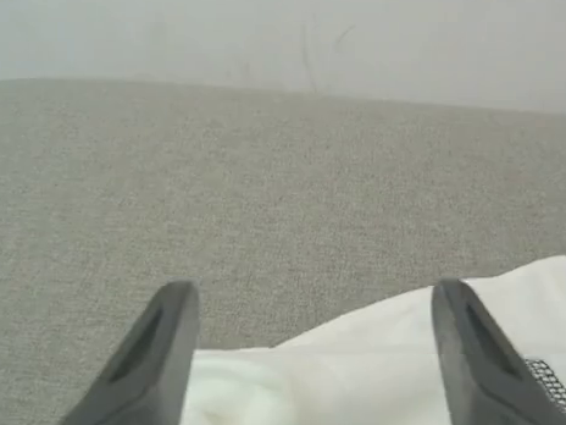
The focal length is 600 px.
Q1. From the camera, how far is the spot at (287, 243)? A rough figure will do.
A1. approx. 0.28 meters

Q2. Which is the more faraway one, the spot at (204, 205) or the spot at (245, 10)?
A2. the spot at (245, 10)

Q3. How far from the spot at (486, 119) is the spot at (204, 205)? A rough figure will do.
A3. approx. 0.21 meters

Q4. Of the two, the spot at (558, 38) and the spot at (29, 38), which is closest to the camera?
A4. the spot at (558, 38)

